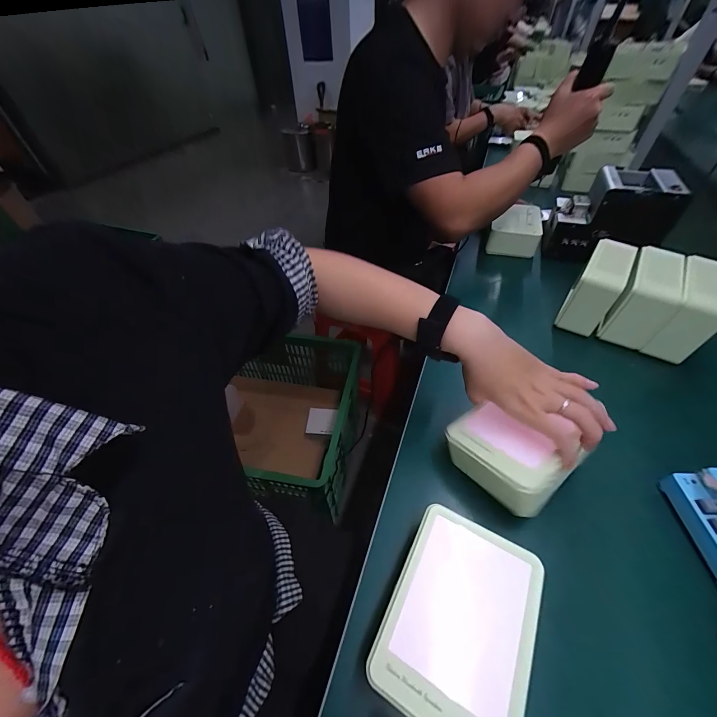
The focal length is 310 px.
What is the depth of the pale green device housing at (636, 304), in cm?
48.3
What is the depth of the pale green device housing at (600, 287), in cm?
50.1
